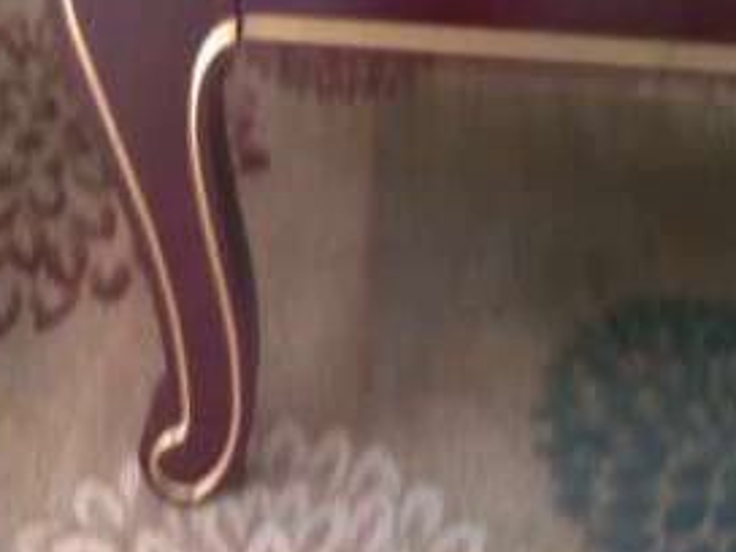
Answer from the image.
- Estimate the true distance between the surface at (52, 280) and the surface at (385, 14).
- It's about 530 millimeters.
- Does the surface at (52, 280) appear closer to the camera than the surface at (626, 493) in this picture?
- no
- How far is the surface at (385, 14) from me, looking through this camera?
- It's roughly 549 millimeters from the lens.
